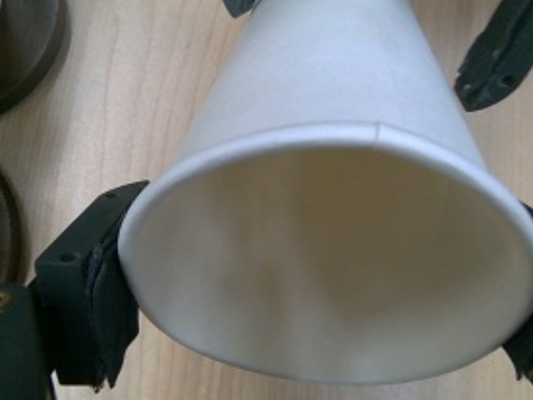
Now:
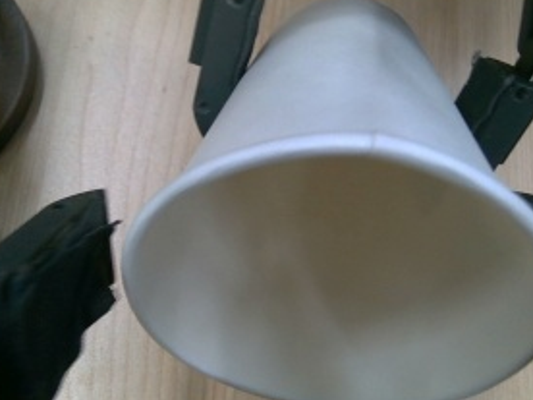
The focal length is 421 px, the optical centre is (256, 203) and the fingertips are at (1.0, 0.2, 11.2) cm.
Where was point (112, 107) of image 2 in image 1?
[137, 59]
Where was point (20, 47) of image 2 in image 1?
out of view
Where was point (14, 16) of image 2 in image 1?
out of view
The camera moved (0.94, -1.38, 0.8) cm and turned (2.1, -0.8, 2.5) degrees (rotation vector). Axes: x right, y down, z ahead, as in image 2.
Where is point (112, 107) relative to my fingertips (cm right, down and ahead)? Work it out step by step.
Same point in image 1: (137, 59)
Lens distortion: small
Corrected for the turn = (137, 59) rotated by (-2.1, 0.8, -2.5) degrees = (139, 82)
Shift in x = 139 - 112 = 27 px
Pixels from centre = 139 - 256 = -117 px
Depth = (focal length × move right - pixels from centre × move ahead) / shift = (421 × 0.94 - (-117) × 0.8) / 27 = (395.74 - (-93.6)) / 27 = 489.34 / 27 = 18.1 cm
Right of the camera = (x - centre x) × depth / focal length = (112 - 256) × 18.1 / 421 = -6.2 cm
Down from the camera = (y - centre y) × depth / focal length = (107 - 203) × 18.1 / 421 = -4.1 cm
Offset = (right, down, depth) - fingertips = (-6.2, -4.1, 18.1) - (1.0, 0.2, 11.2) = (-7.2, -4.3, 6.9) cm
Between the fingers? no
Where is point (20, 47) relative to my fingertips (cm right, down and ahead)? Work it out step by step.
Same point in image 1: out of view, so can't triangulate
Depth by eye ≈ 17.3 cm
Right of the camera = (x - centre x) × depth / focal length = (20 - 256) × 17.3 / 421 = -9.7 cm
Down from the camera = (y - centre y) × depth / focal length = (47 - 203) × 17.3 / 421 = -6.4 cm
Offset = (right, down, depth) - fingertips = (-9.7, -6.4, 17.3) - (1.0, 0.2, 11.2) = (-10.7, -6.6, 6.1) cm
Between the fingers? no
